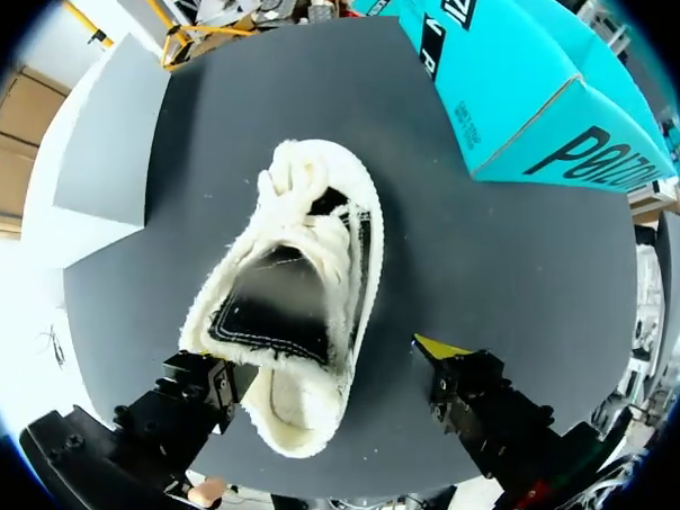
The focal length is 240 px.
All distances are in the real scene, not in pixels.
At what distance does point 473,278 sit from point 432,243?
0.051 meters

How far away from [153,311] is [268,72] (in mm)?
327

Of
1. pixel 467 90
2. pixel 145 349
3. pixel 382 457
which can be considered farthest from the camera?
pixel 145 349

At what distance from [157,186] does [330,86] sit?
24.3cm

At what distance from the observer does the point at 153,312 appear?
21.6cm

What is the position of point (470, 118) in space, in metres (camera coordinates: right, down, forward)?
(0.115, -0.120, 0.162)

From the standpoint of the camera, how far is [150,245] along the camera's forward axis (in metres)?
0.222

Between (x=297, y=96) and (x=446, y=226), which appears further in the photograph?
(x=297, y=96)

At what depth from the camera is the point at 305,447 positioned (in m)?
0.146

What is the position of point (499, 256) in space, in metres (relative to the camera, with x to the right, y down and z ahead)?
(0.151, 0.001, 0.190)

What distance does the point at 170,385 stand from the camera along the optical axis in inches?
2.28

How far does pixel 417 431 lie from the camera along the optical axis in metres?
0.183

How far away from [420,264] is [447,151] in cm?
11.5

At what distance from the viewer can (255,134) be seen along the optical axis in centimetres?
21.9

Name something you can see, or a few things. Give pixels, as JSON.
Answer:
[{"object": "shoe", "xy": [302, 282]}, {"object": "teal shoebox", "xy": [526, 90]}]

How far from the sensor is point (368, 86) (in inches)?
8.37

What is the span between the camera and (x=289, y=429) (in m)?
0.158

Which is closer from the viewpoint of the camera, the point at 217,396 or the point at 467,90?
the point at 217,396
